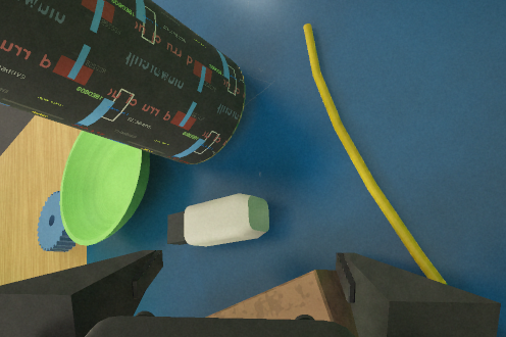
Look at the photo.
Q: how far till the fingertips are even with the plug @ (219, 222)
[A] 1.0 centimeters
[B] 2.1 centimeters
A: B
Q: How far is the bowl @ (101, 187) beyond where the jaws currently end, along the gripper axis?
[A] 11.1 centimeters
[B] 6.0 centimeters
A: A
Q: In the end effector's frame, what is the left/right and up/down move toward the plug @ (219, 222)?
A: left 1.5 centimeters, up 0.8 centimeters
